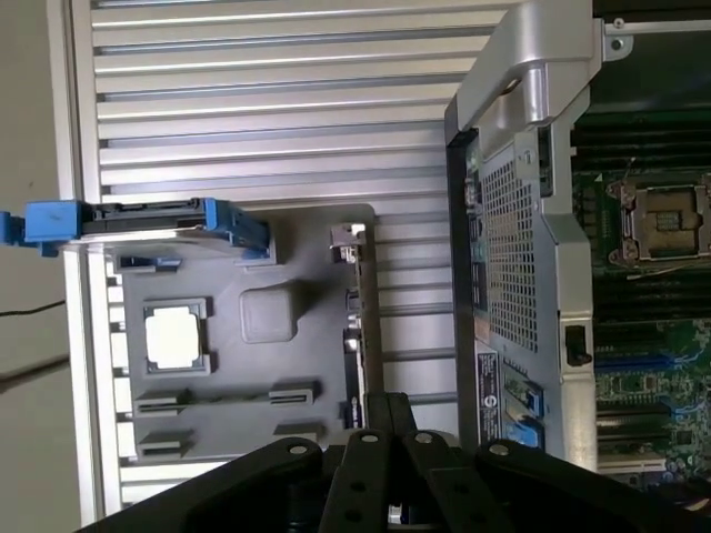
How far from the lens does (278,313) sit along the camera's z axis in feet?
0.77

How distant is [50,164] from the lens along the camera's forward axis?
1218 millimetres

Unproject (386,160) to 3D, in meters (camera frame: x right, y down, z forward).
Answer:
(0.026, -0.095, 0.378)

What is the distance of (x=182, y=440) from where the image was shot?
0.36 metres

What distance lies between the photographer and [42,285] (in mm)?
1224

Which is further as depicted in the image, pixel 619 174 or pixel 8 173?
pixel 8 173

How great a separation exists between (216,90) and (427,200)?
205mm

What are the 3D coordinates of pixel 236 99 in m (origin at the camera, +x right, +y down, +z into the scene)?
(-0.103, -0.148, 0.376)

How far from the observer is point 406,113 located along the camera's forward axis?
1.236 ft

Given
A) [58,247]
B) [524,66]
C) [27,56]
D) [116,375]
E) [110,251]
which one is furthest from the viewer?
[27,56]

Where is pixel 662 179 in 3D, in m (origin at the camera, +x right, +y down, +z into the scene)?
(0.252, -0.075, 0.357)

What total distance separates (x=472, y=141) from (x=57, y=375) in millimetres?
1337

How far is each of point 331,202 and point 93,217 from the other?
7.65 inches

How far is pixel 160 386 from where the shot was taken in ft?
1.21

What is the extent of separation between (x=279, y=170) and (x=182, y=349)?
17.0 cm

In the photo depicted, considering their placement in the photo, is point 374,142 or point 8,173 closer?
point 374,142

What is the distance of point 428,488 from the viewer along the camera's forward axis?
89 millimetres

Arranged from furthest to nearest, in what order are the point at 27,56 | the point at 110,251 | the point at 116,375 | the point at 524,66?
the point at 27,56
the point at 116,375
the point at 110,251
the point at 524,66

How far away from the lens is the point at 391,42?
1.234 feet

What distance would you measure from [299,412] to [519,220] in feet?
0.79

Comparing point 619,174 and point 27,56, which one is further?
point 27,56

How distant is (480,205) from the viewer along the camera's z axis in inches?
12.87

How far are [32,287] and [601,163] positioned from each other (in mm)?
1416
